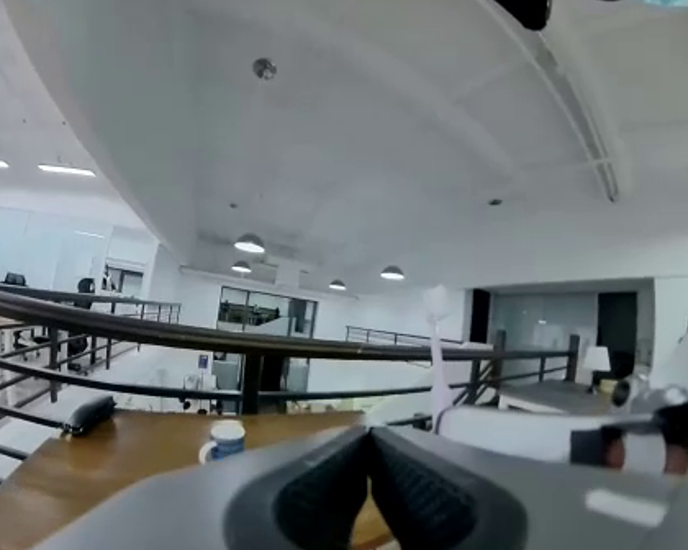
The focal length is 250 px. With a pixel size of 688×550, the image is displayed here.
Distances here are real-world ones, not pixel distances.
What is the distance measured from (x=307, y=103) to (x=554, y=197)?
12.238ft

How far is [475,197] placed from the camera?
3.542 metres

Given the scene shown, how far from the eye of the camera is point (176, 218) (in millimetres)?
3468

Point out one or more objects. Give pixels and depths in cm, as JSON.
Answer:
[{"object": "cup", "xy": [220, 442], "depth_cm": 41.4}]

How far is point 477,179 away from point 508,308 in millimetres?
3272

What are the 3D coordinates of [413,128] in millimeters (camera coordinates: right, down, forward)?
(759, -1672, 2559)

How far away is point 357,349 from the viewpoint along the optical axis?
981 millimetres

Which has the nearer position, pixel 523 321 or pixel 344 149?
pixel 344 149

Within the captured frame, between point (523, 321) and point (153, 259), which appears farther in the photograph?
point (523, 321)

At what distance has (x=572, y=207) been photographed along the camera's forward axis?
3.114 meters

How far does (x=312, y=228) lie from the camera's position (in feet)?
16.033

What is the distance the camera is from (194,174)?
3.317 metres

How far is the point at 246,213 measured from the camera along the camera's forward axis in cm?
437.3

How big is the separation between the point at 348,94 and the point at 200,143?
1.933m

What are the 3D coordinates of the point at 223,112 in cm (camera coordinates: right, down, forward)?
(-133.1, -182.7, 239.8)

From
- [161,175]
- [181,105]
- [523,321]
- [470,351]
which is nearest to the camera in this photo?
[470,351]

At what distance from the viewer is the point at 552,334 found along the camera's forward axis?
12.954 ft

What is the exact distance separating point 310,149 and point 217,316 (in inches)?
182.17
